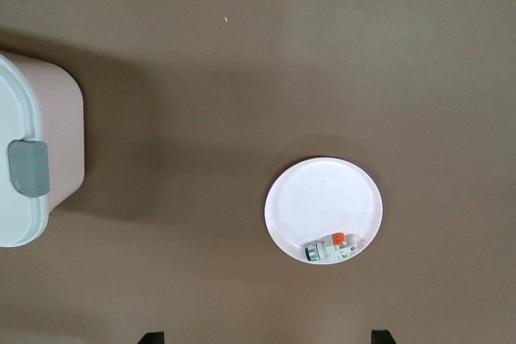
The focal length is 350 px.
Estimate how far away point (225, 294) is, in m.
0.643
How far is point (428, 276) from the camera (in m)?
0.613
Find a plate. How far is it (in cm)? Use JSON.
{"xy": [324, 196], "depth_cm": 55.6}
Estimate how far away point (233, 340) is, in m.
0.689
